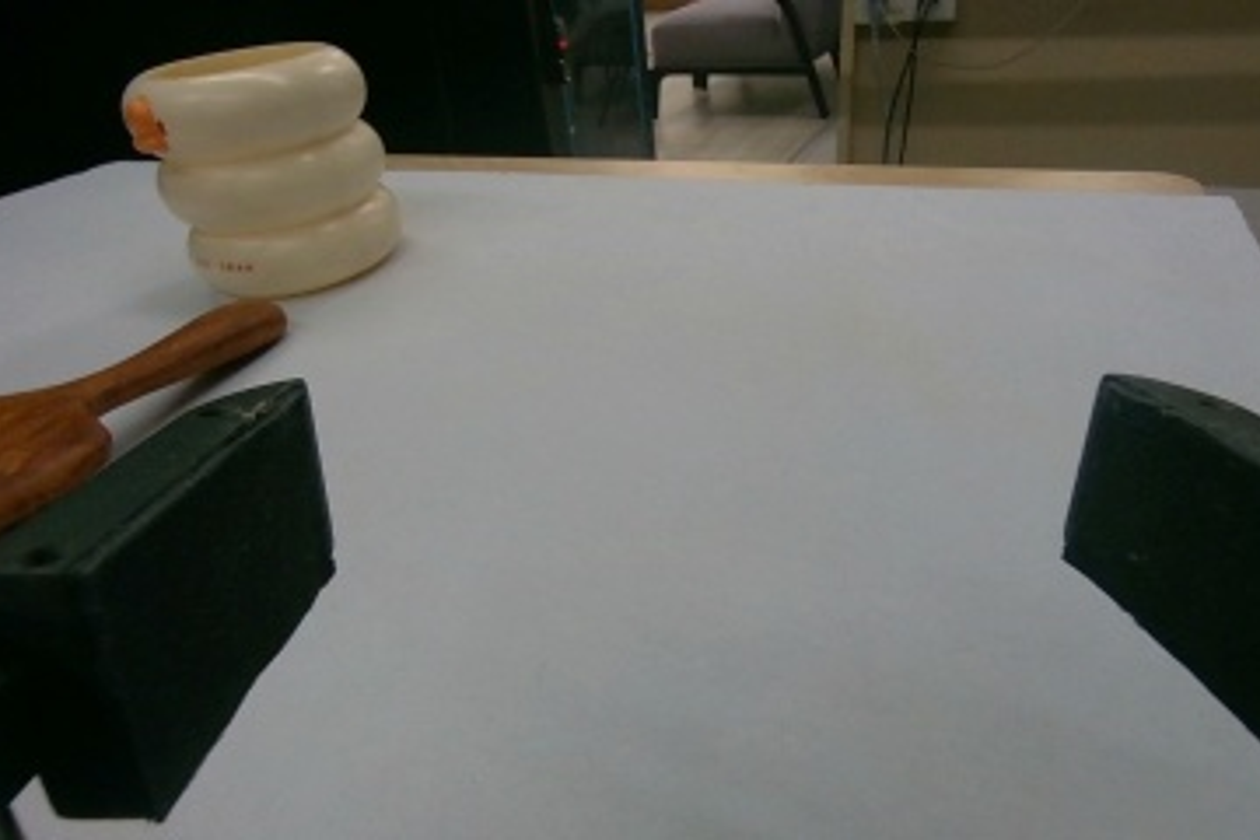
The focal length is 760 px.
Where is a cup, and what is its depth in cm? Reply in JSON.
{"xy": [264, 166], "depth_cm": 33.1}
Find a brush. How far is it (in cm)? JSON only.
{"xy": [50, 435], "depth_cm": 21.3}
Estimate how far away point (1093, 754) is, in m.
0.14
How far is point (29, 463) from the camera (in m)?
0.20
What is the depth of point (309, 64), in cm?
33.1
